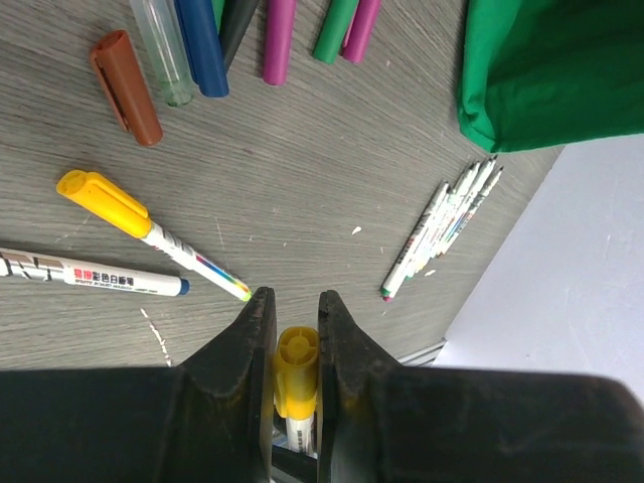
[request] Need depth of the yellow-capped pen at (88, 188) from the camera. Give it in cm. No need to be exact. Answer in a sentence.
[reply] Measured from the camera, the yellow-capped pen at (88, 188) is 16 cm away.
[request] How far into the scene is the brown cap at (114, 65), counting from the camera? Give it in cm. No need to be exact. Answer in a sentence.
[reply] The range from the camera to the brown cap at (114, 65) is 15 cm.
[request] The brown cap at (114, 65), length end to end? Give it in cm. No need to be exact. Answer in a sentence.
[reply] The overall length of the brown cap at (114, 65) works out to 4 cm.
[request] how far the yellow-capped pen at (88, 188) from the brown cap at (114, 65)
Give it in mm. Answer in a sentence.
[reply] The vector from the yellow-capped pen at (88, 188) to the brown cap at (114, 65) has a length of 45 mm.
